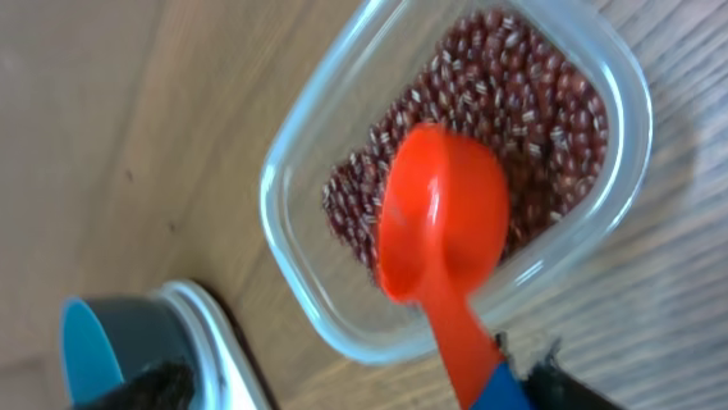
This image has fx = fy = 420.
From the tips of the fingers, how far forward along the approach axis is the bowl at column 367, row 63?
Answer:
around 11.3 centimeters
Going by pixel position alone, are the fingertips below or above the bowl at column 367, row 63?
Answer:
below
